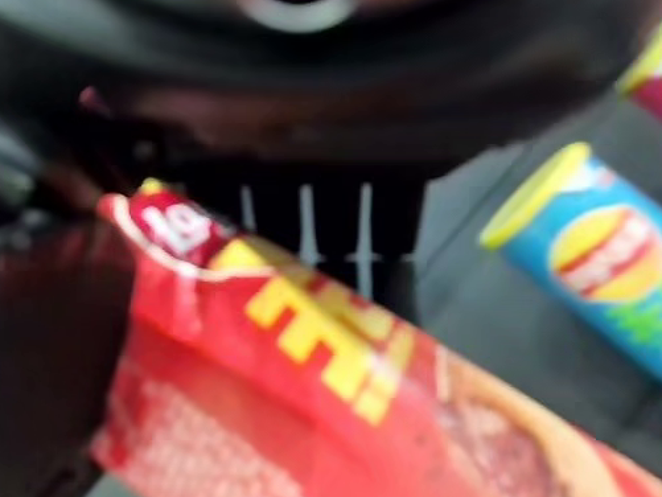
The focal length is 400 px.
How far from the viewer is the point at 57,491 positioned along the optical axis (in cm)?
9.1

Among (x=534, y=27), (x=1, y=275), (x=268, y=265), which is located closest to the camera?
(x=534, y=27)

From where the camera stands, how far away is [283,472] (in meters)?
0.093

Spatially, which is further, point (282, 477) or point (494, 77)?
point (282, 477)

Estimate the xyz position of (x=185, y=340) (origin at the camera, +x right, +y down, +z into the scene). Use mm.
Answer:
(-35, 22, 95)

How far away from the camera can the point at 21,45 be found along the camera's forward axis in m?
0.060

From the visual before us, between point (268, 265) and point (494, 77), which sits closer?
point (494, 77)

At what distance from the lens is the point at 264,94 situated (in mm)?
63

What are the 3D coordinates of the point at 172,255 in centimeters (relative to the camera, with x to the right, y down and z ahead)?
(-4.0, 0.2, 9.8)

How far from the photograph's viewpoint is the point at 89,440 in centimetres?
9.8

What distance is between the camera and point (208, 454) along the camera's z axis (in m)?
0.093

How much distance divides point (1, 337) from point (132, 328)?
0.027 meters

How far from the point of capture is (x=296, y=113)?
0.067m

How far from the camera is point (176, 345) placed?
0.096 meters

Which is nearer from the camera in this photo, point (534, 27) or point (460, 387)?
point (534, 27)

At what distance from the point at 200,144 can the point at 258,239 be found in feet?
0.097

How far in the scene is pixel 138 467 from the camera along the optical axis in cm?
9.3

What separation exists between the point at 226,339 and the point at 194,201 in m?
0.037

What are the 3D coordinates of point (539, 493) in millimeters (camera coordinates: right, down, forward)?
(42, 49, 80)

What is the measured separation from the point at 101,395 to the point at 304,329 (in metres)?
0.054

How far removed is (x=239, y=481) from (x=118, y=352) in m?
0.044

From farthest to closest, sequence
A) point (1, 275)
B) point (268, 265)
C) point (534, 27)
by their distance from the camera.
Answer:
point (268, 265) → point (1, 275) → point (534, 27)
